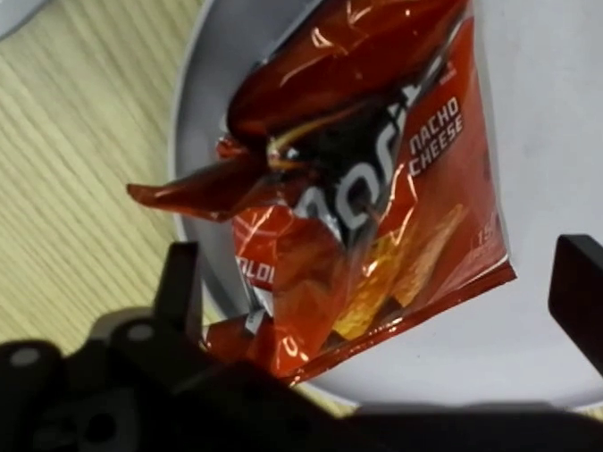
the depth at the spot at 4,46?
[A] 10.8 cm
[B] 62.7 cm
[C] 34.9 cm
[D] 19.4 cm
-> D
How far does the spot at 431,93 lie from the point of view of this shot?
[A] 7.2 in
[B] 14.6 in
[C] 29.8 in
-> A
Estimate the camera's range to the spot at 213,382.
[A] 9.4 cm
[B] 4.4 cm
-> A
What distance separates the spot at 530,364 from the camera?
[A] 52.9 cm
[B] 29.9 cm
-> B
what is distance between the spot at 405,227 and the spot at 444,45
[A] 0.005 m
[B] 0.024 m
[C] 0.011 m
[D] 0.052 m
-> D
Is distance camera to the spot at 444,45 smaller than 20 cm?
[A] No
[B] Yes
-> B
